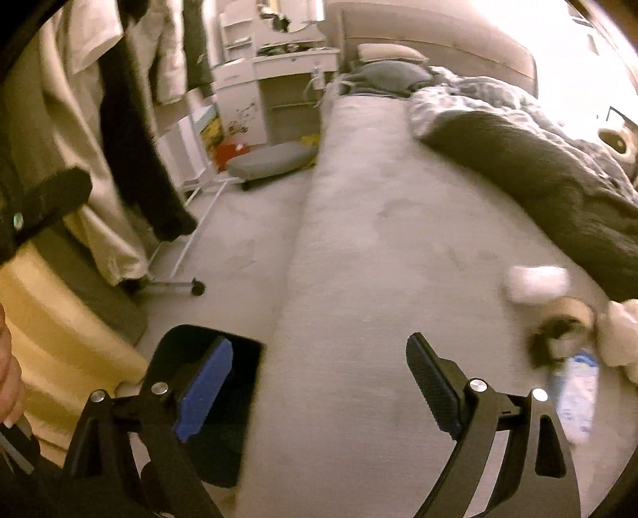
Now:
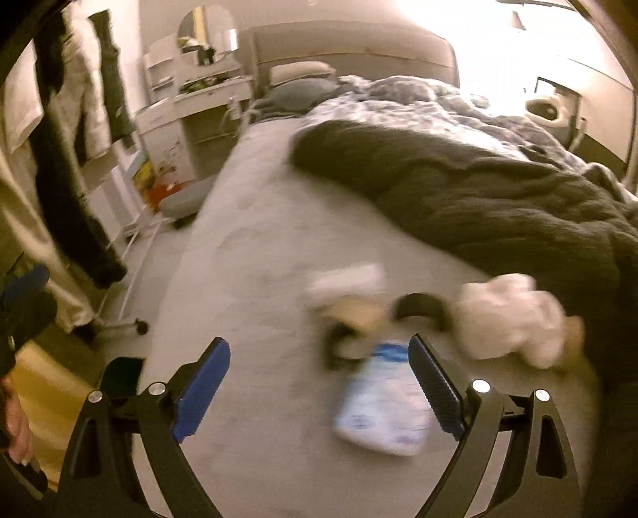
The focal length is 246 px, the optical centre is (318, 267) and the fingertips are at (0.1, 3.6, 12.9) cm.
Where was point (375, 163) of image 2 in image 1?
[534, 168]
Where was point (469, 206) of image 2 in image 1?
[602, 233]
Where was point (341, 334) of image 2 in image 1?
[554, 333]
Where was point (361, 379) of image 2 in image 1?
[564, 377]
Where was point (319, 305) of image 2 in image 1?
[529, 302]
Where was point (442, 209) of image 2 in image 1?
[583, 229]
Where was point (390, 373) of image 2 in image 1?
[578, 372]
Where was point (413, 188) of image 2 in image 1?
[562, 203]
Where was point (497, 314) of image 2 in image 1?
[633, 329]
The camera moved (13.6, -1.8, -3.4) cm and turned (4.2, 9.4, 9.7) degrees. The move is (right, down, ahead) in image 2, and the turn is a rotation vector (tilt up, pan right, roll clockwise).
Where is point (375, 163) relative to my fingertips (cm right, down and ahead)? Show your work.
Same point in image 1: (534, 168)
Lens distortion: too large to triangulate
Depth ≈ 27.3 cm
Right of the camera ≈ 6.8 cm
Down from the camera ≈ -12.7 cm
From the fingertips = (right, down, depth) - fingertips = (6.8, -12.7, 27.3) - (0.1, 3.6, 12.9) = (6.7, -16.3, 14.4) cm
Between the fingers? no
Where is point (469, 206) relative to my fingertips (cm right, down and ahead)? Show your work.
Same point in image 1: (602, 233)
Lens distortion: too large to triangulate
Depth ≈ 21.7 cm
Right of the camera ≈ 15.8 cm
Down from the camera ≈ -6.4 cm
From the fingertips = (right, down, depth) - fingertips = (15.8, -6.4, 21.7) - (0.1, 3.6, 12.9) = (15.7, -10.0, 8.8) cm
Between the fingers? no
